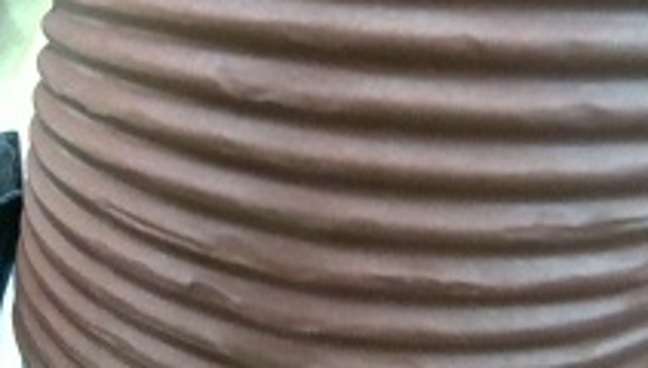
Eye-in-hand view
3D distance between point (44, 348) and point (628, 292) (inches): 2.1
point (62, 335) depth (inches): 2.4
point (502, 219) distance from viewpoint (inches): 1.9
